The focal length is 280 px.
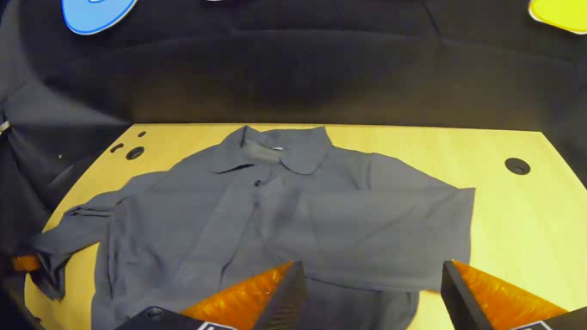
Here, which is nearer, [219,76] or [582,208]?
[582,208]

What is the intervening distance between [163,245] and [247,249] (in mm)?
142

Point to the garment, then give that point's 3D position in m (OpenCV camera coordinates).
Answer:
(268, 229), at (-0.032, 0.087, 0.326)

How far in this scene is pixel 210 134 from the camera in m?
0.63

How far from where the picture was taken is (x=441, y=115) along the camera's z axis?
1.623ft

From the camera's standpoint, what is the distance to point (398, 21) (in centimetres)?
33.8

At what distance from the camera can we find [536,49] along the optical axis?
0.29 meters

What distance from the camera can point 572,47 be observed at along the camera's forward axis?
0.826 feet

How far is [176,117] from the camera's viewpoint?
25.70 inches

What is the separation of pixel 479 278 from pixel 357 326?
0.20m

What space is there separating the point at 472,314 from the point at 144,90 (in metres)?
0.71

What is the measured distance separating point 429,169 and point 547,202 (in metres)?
0.23

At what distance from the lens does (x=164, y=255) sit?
0.36 meters

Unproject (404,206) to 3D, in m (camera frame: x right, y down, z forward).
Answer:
(0.155, 0.069, 0.367)

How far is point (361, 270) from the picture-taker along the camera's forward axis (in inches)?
11.33

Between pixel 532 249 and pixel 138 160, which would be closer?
pixel 532 249

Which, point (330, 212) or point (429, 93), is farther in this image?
point (429, 93)

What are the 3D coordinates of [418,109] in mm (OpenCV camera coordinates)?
(245, -125, 496)
